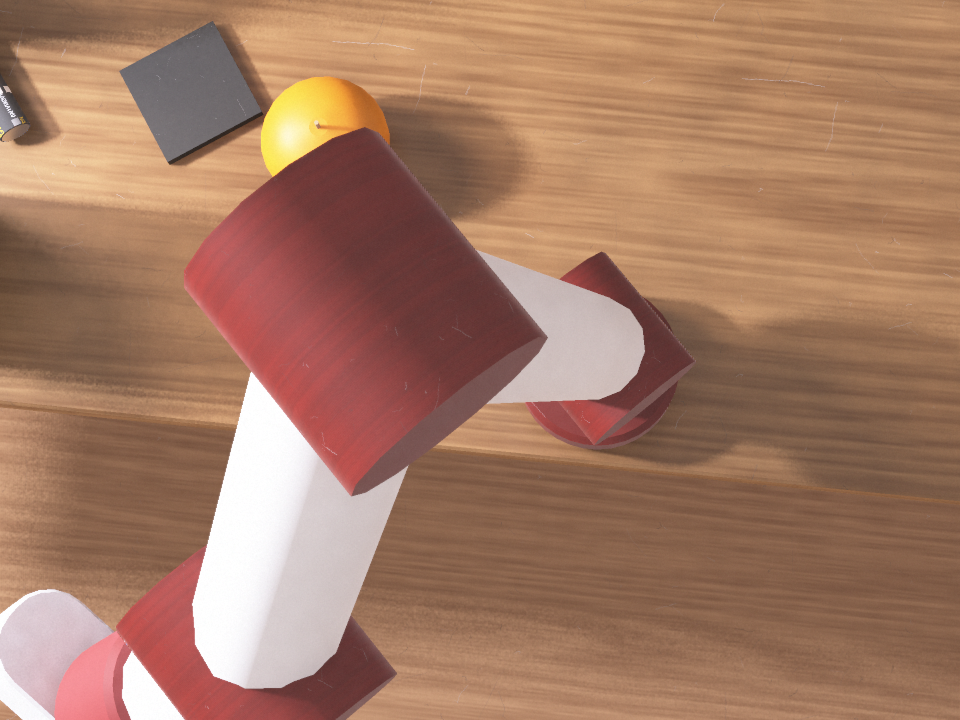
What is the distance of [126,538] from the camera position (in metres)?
2.067

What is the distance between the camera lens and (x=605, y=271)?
1.134 metres

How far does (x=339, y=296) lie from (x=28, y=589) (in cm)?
156.8

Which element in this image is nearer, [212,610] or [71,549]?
[212,610]

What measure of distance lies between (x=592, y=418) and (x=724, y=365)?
0.151 m

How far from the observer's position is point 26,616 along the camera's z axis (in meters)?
0.889

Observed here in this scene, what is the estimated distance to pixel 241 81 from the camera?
50.19 inches

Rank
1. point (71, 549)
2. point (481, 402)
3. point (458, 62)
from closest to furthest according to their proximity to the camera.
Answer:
point (481, 402) → point (458, 62) → point (71, 549)

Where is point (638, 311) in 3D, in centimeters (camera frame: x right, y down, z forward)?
(8.7, -2.7, 113.0)

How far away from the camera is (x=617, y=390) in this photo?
1.098 meters

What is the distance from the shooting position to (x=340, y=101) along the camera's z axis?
3.970 feet

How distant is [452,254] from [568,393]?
353 millimetres

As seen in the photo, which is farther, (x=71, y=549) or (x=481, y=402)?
(x=71, y=549)

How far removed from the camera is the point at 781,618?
2030 mm

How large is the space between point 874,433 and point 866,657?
0.834 metres

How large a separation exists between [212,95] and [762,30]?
13.51 inches

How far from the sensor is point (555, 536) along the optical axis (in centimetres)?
204.9

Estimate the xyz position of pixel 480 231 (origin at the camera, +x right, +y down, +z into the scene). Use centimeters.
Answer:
(0.0, -7.9, 126.4)

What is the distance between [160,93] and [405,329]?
74.4 cm

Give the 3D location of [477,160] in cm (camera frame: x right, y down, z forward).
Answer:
(-0.2, -12.3, 127.0)

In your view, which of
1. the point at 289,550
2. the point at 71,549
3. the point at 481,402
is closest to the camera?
the point at 481,402

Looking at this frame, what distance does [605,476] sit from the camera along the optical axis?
2055mm
